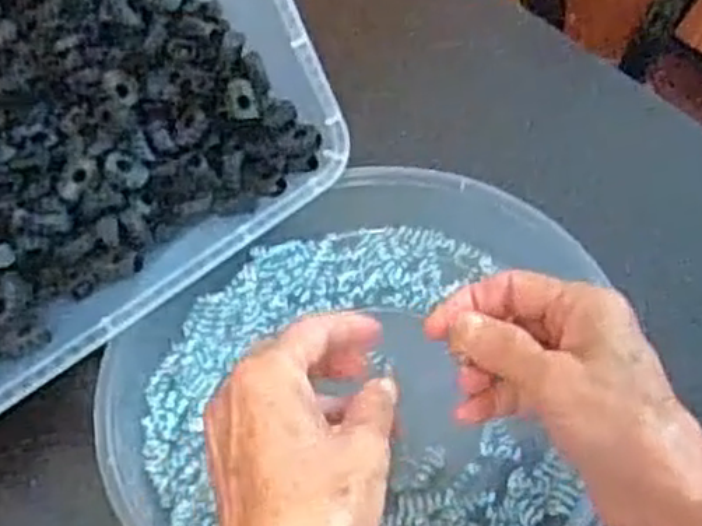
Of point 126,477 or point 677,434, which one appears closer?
point 677,434

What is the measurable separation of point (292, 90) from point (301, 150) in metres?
0.032

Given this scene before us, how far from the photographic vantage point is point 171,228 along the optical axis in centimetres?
50.3

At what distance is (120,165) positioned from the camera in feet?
1.650

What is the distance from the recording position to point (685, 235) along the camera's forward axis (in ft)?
2.046

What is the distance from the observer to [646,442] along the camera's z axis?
0.336 meters

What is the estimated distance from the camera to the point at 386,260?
20.51 inches

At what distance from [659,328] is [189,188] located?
331 millimetres

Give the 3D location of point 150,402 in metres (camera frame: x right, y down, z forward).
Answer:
(-0.091, 0.064, 0.477)

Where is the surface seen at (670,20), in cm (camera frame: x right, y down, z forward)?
(28.6, -21.7, 85.3)

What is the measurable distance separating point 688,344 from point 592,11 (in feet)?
1.290

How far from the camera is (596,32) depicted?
0.905m

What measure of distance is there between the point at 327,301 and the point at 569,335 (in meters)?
0.169

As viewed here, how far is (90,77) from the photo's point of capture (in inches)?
20.45

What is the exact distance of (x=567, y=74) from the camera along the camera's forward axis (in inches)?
26.30

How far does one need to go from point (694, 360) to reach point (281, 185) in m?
0.304

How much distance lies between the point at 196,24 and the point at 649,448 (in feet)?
1.024

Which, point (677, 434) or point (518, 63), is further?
point (518, 63)

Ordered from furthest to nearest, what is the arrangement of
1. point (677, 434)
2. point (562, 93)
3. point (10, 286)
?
point (562, 93) > point (10, 286) > point (677, 434)

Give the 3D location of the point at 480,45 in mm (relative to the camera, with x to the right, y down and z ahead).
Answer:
(95, -159, 712)

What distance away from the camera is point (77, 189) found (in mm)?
502

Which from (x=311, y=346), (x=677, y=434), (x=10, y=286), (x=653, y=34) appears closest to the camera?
(x=677, y=434)
